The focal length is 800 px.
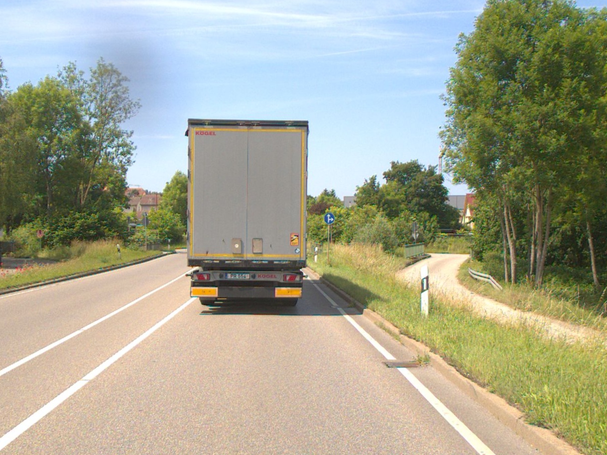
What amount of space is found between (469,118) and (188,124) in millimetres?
20033

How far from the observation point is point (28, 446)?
6011 mm

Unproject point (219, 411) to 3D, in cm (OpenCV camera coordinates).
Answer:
(-78, 163, 742)

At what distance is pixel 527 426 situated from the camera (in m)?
6.66

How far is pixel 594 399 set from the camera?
6550mm

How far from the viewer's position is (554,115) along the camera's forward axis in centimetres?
3347

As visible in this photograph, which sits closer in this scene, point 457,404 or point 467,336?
point 457,404

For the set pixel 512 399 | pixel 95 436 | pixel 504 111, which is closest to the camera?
pixel 95 436

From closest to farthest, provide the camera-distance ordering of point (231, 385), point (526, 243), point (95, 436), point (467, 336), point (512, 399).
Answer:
point (95, 436), point (512, 399), point (231, 385), point (467, 336), point (526, 243)

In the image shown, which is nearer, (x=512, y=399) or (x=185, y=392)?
(x=512, y=399)

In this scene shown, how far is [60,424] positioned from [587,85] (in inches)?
1246

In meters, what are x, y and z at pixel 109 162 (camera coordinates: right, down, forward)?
(-18.30, -5.91, 75.39)

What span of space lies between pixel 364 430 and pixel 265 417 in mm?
918

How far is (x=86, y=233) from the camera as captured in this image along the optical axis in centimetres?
6228

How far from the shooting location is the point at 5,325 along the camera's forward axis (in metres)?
14.8

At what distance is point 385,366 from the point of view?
10.2 m

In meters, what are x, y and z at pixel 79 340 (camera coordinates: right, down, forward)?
(-3.54, 1.71, 12.58)

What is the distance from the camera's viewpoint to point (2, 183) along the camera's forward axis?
4920 cm

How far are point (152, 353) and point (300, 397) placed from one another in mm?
3673

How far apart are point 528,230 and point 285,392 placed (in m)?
36.7

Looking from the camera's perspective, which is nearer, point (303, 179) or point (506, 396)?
point (506, 396)

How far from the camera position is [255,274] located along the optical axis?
1981 cm

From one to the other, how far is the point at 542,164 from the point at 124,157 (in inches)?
1924
